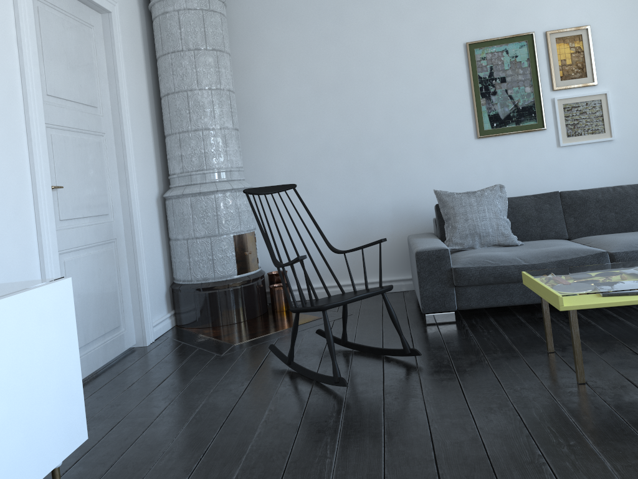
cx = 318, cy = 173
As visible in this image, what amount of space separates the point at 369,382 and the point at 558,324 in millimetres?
1293

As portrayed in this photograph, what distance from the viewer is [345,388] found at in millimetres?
2600

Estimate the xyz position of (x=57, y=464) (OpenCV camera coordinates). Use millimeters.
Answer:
(-895, 992, 1873)

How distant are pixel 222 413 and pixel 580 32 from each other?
4.00 m

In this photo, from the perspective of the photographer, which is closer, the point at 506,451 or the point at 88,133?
the point at 506,451

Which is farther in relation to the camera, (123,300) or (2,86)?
(123,300)

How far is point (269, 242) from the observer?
313cm

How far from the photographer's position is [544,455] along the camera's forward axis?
1.81m

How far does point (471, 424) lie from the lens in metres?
2.09

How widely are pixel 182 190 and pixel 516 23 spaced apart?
307cm

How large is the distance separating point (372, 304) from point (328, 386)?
170 cm

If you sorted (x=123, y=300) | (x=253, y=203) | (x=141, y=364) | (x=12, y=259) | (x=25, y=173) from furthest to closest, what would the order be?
(x=253, y=203) → (x=123, y=300) → (x=141, y=364) → (x=25, y=173) → (x=12, y=259)

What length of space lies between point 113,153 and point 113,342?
1.26 meters

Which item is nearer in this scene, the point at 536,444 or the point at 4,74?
the point at 536,444

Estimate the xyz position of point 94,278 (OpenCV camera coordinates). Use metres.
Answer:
(-1.39, 0.64, 3.39)

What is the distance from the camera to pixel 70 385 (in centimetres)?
200

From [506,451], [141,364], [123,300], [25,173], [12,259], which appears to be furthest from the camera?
[123,300]

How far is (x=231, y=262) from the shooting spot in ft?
13.9

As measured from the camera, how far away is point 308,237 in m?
4.78

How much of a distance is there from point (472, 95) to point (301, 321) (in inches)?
91.6

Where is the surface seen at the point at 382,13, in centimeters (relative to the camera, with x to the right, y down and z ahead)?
(55, -138, 472)

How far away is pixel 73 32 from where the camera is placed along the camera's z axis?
3.48 m

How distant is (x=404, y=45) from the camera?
4.70 metres
